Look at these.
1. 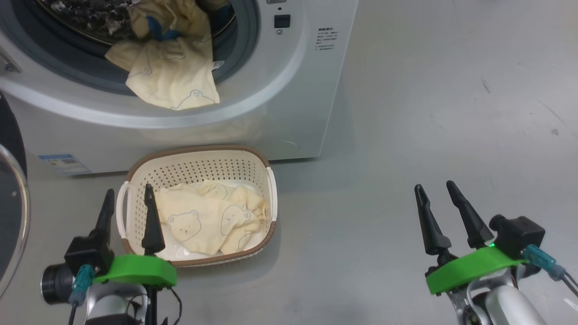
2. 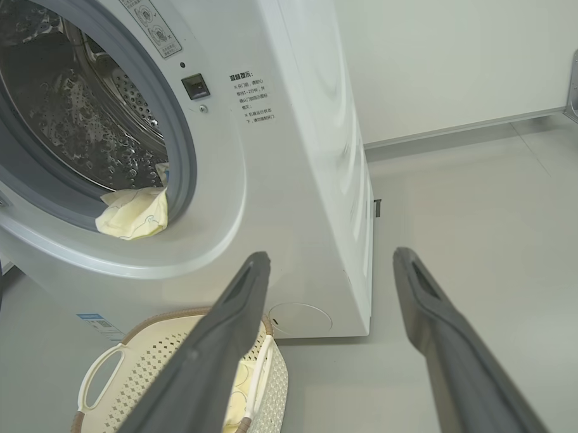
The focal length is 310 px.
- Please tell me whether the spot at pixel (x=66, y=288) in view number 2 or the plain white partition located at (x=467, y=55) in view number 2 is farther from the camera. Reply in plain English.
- It would be the plain white partition located at (x=467, y=55) in view number 2.
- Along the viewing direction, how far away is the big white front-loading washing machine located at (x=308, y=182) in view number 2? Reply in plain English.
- About 0.339 metres.
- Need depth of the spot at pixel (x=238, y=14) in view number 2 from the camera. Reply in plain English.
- The depth is 0.255 metres.
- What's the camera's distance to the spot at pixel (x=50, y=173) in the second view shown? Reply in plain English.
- Depth: 0.501 metres.
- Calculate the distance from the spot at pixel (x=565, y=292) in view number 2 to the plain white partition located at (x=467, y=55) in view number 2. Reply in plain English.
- My estimate is 0.601 metres.
